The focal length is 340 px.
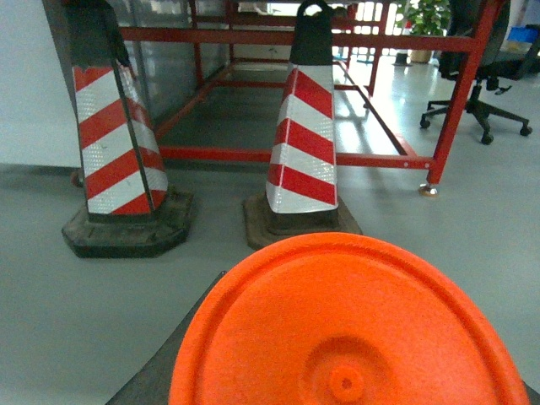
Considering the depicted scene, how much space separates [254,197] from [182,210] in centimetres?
28.0

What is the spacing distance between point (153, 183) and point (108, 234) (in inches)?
7.65

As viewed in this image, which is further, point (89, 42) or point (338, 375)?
point (89, 42)

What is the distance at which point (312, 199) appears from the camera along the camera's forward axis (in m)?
1.022

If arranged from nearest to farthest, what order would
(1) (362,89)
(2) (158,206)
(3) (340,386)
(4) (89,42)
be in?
(3) (340,386), (4) (89,42), (2) (158,206), (1) (362,89)

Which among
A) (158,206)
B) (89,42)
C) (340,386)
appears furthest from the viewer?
(158,206)

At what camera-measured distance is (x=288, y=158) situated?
0.960 metres

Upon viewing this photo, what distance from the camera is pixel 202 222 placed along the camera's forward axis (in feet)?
3.822

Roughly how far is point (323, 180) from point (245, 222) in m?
0.319

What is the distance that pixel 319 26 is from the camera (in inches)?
32.98

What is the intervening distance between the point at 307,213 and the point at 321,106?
313 millimetres

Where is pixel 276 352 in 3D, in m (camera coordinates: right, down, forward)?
(0.000, 0.036, 0.086)

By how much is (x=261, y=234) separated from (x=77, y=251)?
1.741 ft

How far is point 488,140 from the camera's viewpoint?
74.18 inches

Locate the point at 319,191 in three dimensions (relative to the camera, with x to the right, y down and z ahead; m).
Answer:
(0.129, -0.055, 1.016)

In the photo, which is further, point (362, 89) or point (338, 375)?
point (362, 89)

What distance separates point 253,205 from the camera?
1.212 metres

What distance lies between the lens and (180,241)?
1.042m

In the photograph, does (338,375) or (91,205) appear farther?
(91,205)

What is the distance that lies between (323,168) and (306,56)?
30.5cm

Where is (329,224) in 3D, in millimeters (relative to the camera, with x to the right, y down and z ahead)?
(168, 45, 1070)

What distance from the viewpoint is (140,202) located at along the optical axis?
98.7 cm

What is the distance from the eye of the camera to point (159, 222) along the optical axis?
1.032 metres
